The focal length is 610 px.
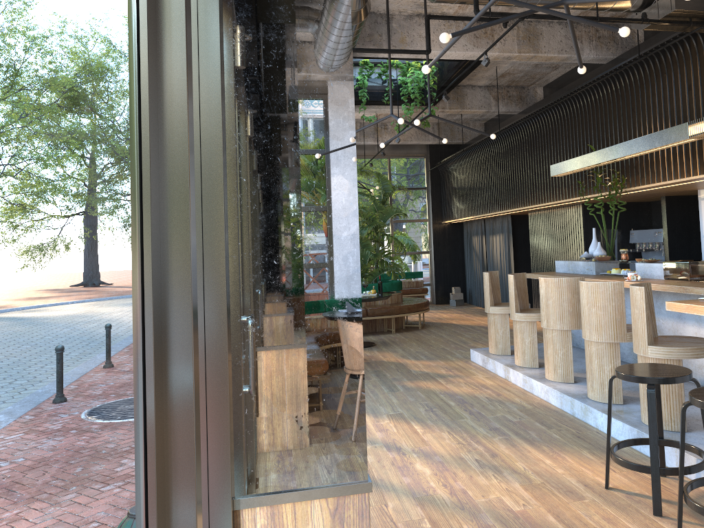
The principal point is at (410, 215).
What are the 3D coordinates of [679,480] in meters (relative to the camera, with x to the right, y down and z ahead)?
(1.29, 1.26, 2.91)

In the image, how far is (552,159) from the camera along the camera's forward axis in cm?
941

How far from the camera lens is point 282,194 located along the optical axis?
70.2 inches

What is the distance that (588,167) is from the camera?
23.7 ft

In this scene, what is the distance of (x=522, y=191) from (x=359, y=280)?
29.6 feet

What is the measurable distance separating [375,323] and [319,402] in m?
9.05

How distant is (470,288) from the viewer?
48.9ft

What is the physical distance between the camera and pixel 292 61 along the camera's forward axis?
71.4 inches

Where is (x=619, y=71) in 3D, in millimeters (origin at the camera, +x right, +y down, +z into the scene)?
(2294, -1583, 6710)

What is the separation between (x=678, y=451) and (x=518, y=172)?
23.9 ft

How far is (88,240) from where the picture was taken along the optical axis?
0.63 meters

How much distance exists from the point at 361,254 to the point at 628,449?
7.37 m

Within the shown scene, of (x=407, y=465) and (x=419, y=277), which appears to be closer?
(x=407, y=465)

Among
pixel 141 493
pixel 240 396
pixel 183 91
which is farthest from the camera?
pixel 240 396

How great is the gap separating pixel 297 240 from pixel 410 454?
301 centimetres

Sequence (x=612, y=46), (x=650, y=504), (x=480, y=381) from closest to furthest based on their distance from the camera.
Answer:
(x=650, y=504) < (x=480, y=381) < (x=612, y=46)

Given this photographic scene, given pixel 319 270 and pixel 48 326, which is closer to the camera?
pixel 48 326

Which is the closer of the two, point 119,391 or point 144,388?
point 119,391

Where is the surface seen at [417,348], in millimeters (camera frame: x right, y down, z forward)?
(110, 1918, 8801)

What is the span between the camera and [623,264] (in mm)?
6468

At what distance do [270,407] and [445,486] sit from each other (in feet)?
7.65

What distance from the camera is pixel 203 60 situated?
169 centimetres

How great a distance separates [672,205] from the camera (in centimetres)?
862
